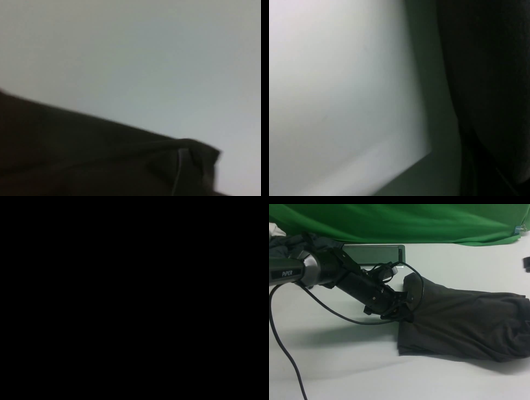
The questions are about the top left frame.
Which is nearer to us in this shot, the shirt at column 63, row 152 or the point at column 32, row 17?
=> shirt at column 63, row 152
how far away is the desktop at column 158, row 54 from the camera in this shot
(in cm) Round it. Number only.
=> 28
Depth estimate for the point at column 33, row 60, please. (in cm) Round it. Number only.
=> 29
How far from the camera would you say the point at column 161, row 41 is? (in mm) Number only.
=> 287
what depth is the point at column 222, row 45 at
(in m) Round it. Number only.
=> 0.28
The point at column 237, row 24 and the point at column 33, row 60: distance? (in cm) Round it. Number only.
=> 24
